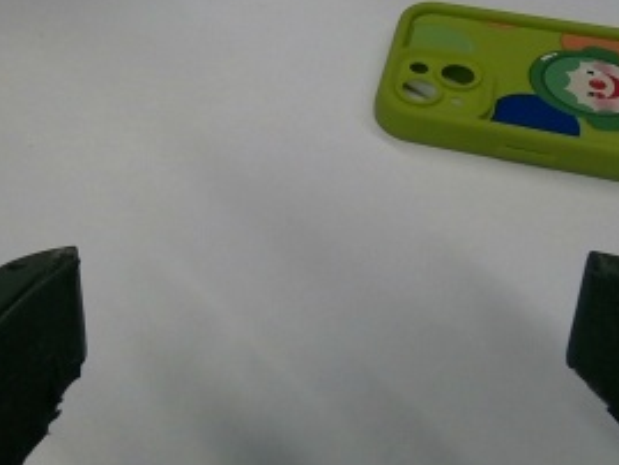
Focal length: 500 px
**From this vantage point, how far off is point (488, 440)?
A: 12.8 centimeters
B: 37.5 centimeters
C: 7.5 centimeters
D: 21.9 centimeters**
A

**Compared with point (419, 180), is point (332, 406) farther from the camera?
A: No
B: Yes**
A

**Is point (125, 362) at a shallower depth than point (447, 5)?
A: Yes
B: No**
A

